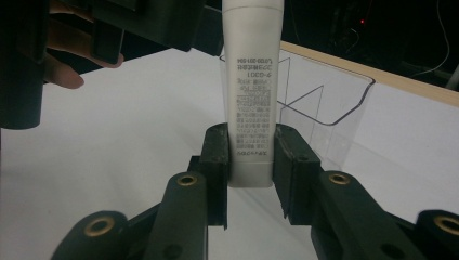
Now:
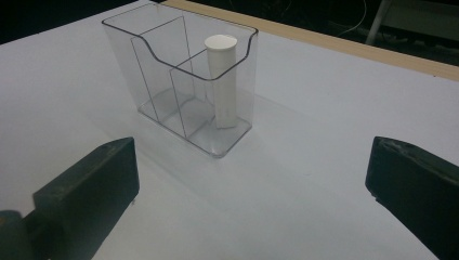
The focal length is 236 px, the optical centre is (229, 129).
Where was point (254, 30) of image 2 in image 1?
[371, 80]
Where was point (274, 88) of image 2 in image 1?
[362, 132]
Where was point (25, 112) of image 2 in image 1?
[130, 124]
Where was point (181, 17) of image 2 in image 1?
[288, 59]
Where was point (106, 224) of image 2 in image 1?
on the gripper
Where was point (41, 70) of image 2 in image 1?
[142, 89]
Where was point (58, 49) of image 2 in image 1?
[156, 71]
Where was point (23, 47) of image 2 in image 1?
[128, 67]
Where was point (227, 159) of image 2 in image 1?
hidden
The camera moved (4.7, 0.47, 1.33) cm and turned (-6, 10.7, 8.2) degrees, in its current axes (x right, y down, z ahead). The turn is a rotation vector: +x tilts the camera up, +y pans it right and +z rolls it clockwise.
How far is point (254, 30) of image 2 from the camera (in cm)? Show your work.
In image 1: (371, 80)
Lens distortion: small
With the camera's turn undone = (371, 80) rotated by (6, -10.7, -8.2) degrees = (310, 43)
Shift in x = 310 − 254 = 56 px
Pixels from centre = 310 − 229 = 81 px
Depth = (focal length × move right − pixels from centre × move ahead) ÷ shift = (236 × 4.7 − 81 × 1.33) ÷ 56 = (1109.2 − 107.73) ÷ 56 = 1001.47 ÷ 56 = 17.9 cm
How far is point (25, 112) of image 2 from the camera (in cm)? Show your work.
In image 1: (130, 124)
Lens distortion: small
With the camera's turn undone = (130, 124) rotated by (6, -10.7, -8.2) degrees = (71, 117)
Shift in x = 71 − 25 = 46 px
Pixels from centre = 71 − 229 = -158 px
Depth = (focal length × move right − pixels from centre × move ahead) ÷ shift = (236 × 4.7 − (-158) × 1.33) ÷ 46 = (1109.2 − (-210.14)) ÷ 46 = 1319.34 ÷ 46 = 28.7 cm
